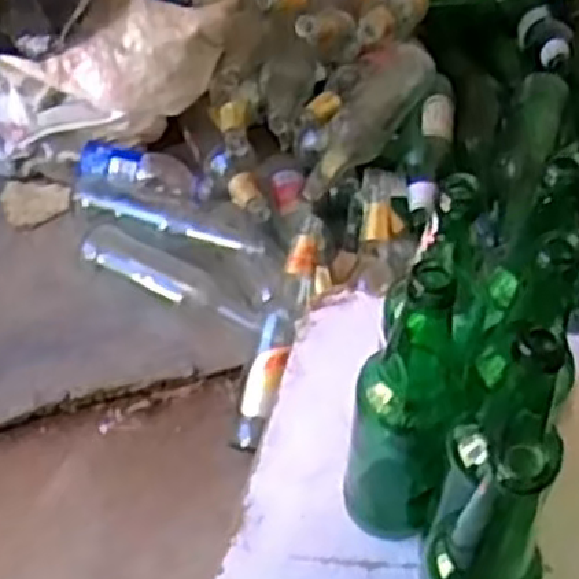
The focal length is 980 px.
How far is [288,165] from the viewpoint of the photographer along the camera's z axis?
1.206 m

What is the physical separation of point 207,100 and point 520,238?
688 millimetres

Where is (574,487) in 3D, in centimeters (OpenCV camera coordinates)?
(20.8, 14.5, 71.7)

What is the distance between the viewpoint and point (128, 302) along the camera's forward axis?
1.111 m

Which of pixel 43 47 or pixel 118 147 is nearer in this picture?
pixel 43 47

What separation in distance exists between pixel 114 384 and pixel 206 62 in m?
0.410

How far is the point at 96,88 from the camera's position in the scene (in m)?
1.162

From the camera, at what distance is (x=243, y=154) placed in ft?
3.844

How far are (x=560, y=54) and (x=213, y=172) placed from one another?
45.5cm

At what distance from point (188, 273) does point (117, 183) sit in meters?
0.165

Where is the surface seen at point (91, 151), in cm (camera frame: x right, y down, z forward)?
(-24.7, -17.2, 121.4)

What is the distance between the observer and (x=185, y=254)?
1126 mm

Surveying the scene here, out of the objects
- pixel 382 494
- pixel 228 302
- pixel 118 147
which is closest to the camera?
pixel 382 494

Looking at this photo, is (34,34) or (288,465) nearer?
(288,465)

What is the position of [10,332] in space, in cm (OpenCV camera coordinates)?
(-32.0, 4.9, 111.0)

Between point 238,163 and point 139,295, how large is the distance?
204mm

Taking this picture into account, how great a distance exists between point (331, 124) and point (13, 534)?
0.567 m

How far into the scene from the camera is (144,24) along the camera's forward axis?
1.139 m

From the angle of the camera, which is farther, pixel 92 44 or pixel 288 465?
pixel 92 44

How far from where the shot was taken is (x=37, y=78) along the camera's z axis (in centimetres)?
114.8

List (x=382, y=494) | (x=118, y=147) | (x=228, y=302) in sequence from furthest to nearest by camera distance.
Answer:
(x=118, y=147), (x=228, y=302), (x=382, y=494)

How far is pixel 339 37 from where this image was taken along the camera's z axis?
120.6 cm

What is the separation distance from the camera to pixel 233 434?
3.363 feet
